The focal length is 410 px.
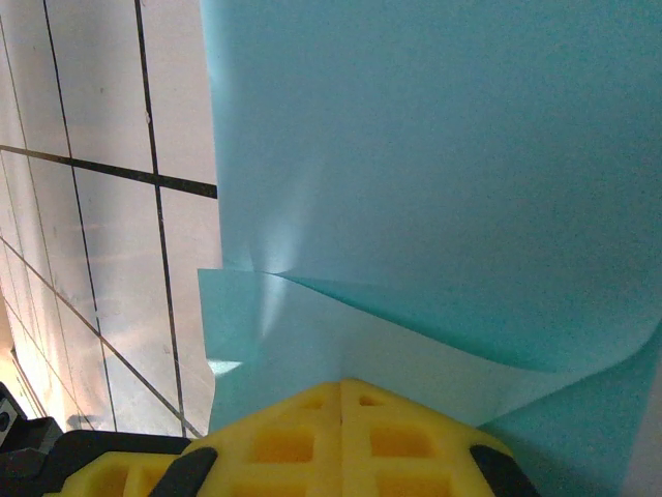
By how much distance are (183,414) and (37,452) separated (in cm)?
6.1

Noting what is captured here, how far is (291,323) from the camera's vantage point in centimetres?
10.5

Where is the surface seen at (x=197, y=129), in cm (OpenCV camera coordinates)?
(-3.9, -3.6, 11.8)

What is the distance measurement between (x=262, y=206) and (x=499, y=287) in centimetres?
6.1

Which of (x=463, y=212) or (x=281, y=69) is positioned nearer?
(x=463, y=212)

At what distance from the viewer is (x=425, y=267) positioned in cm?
7.3

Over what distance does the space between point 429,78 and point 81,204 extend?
207 mm

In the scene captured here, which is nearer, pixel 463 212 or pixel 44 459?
pixel 463 212

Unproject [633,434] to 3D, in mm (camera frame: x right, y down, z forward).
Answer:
(41, 25, 55)

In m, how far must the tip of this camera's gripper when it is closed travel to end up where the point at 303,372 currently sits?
0.01

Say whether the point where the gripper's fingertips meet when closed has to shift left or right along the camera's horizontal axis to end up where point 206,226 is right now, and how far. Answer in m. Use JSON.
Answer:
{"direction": "left", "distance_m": 0.040}

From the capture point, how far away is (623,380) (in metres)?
0.06

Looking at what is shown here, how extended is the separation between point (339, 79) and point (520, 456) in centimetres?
7.4

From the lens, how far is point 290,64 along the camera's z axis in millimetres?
86

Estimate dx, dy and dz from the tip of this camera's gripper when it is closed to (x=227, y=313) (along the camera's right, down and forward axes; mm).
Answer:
(-33, -16, 29)

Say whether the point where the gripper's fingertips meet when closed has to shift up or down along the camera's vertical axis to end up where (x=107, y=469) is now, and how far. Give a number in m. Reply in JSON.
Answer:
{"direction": "down", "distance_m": 0.027}

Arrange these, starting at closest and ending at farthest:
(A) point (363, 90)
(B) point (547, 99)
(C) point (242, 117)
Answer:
1. (B) point (547, 99)
2. (A) point (363, 90)
3. (C) point (242, 117)

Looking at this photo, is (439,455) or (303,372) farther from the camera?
(303,372)

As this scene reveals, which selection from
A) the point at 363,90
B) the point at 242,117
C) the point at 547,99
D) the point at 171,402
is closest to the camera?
the point at 547,99

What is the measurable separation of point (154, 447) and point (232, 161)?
9.1 centimetres

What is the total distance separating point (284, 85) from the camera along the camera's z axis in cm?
8.9

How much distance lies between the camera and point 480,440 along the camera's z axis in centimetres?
6.4

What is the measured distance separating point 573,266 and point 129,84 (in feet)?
0.49

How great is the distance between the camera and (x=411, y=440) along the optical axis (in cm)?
7.1

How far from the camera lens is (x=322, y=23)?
0.08 meters

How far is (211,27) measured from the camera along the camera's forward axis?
0.10 meters

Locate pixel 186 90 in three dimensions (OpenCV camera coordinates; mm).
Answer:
(-42, -47, 117)
